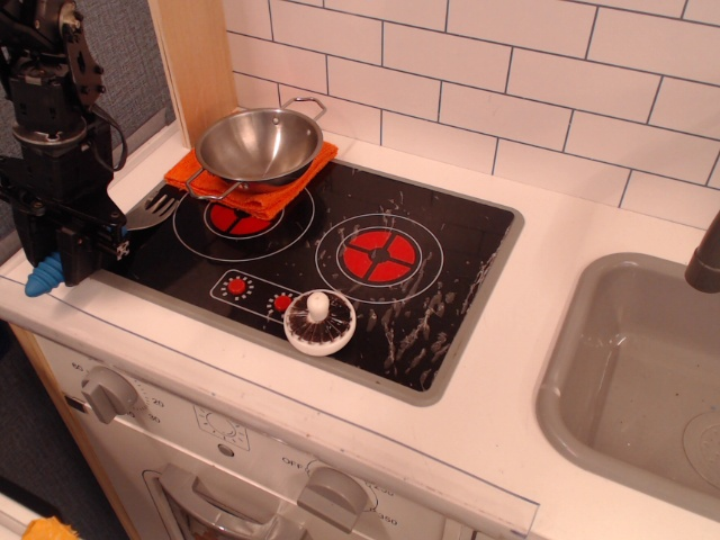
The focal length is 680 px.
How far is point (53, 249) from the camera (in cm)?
46.9
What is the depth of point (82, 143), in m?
0.409
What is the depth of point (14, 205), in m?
0.433
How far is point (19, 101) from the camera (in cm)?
37.8
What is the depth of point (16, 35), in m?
0.327
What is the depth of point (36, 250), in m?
0.455
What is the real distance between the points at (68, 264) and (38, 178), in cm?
6.0
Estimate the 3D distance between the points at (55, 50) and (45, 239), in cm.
15.2
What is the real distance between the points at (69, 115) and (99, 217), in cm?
6.1
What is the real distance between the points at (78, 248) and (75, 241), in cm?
0.5
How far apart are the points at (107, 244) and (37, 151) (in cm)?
6.7
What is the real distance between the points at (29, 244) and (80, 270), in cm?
4.2
